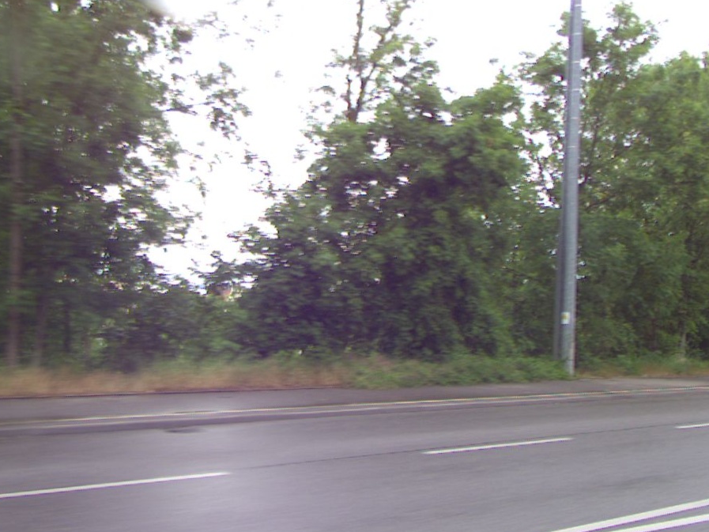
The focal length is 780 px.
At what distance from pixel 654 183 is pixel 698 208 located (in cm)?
348

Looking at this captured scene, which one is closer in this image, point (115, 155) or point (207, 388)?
point (207, 388)

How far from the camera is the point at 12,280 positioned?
14439 millimetres

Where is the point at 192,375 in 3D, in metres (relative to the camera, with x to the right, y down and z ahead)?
(-3.14, 2.04, 14.73)

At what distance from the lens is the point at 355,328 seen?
20212 millimetres

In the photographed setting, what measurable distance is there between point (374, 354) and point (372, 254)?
227cm

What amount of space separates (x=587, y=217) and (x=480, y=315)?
4.41 meters

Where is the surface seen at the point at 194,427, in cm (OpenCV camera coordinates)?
(-222, 215, 1052)

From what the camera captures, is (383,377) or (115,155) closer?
(115,155)

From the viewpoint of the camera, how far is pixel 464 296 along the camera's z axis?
870 inches

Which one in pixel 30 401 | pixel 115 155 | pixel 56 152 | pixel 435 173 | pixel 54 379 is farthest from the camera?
pixel 435 173

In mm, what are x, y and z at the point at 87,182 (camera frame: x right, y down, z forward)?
(-5276, -1592, 15021)

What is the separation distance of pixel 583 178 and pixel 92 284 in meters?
16.6

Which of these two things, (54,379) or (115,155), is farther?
(115,155)

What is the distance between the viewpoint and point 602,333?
2605 cm

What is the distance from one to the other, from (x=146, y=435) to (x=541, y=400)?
918 cm

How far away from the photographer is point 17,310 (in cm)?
1509

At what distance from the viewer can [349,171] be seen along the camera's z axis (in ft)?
64.2

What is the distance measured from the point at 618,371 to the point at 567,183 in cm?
537

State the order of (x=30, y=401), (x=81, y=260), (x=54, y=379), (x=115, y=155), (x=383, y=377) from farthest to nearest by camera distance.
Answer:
(x=383, y=377)
(x=115, y=155)
(x=81, y=260)
(x=54, y=379)
(x=30, y=401)

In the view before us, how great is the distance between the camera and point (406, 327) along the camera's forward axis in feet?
65.1

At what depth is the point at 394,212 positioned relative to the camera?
19.7 meters

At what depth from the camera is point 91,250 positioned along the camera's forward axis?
15.0m
